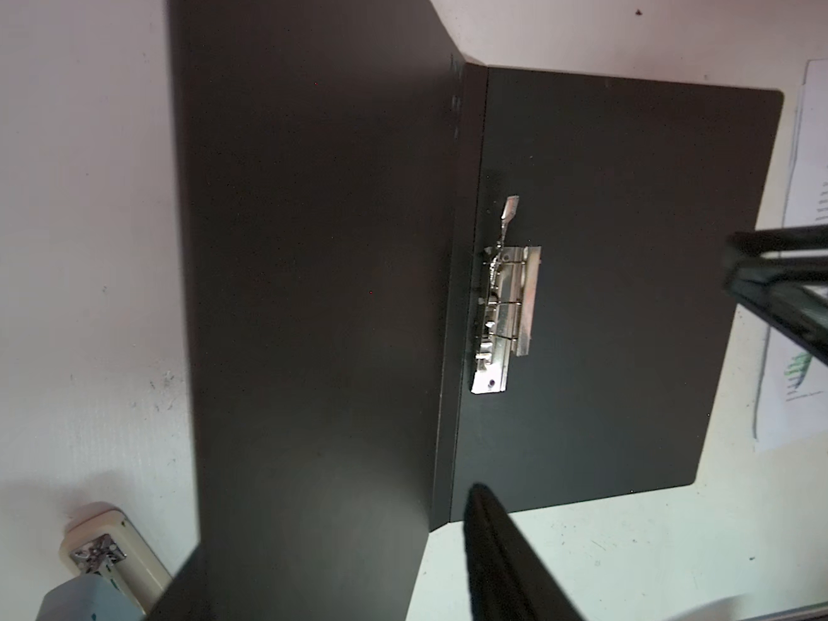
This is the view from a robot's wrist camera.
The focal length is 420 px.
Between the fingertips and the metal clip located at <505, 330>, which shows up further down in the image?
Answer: In the image, the fingertips appear further down.
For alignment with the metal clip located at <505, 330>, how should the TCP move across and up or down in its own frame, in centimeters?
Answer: Move the gripper 10.9cm right and 7.8cm down.
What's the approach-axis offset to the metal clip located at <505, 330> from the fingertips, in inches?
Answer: It's 7.4in.
